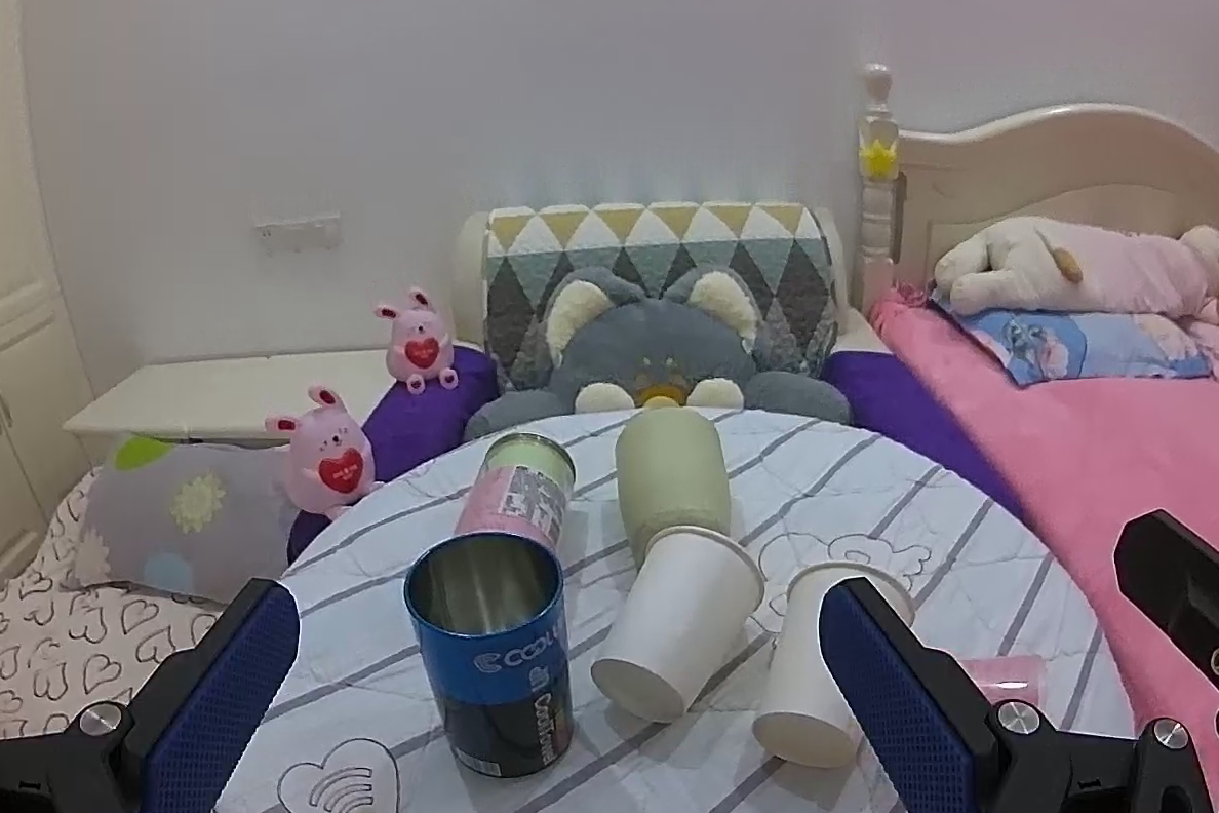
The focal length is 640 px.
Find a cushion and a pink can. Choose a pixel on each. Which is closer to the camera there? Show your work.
Cushion: at (771, 246), depth ≈ 110.8 cm
Pink can: at (525, 484), depth ≈ 38.9 cm
Depths: 38.9 < 110.8
Closer: pink can
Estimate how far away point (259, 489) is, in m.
1.00
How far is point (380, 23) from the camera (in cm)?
113.8
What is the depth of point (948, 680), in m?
0.07
